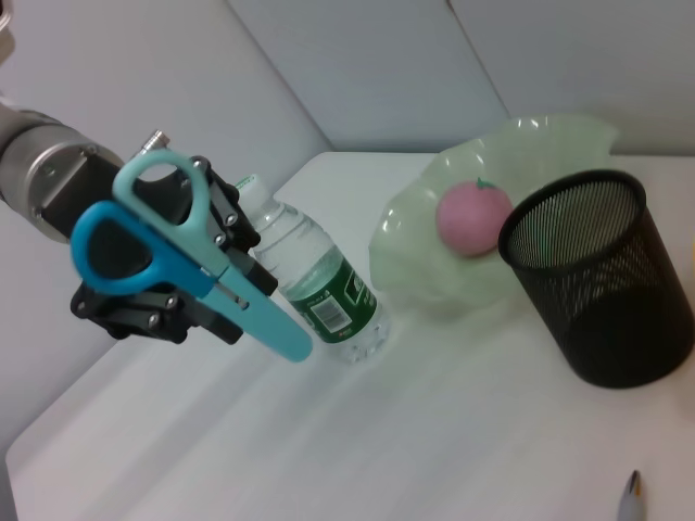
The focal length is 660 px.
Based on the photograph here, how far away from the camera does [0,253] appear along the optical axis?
0.823 metres

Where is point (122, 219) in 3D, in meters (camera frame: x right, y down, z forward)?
(-0.115, -0.021, 0.328)

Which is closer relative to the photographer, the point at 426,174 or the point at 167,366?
the point at 426,174

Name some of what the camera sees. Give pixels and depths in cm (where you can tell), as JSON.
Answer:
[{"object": "green plate", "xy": [436, 254], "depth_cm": 59.0}, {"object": "black mesh pen holder", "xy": [603, 288]}]

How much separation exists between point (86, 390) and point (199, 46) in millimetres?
478

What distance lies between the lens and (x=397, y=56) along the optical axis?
2.332ft

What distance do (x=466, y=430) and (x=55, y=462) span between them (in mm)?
513

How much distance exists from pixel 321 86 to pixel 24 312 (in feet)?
1.588

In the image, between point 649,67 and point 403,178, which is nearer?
point 649,67

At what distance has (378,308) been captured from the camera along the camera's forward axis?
0.554 metres

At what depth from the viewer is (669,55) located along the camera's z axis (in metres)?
0.470

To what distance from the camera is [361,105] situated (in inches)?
33.50

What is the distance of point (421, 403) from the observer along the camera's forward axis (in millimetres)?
479

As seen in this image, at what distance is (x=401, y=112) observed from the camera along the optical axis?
79.2 cm

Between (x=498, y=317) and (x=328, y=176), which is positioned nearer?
(x=498, y=317)

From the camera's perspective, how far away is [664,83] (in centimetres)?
49.1

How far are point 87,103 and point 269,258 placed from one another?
1.580 feet

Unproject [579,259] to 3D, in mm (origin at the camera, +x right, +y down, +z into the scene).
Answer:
(115, -1, 338)
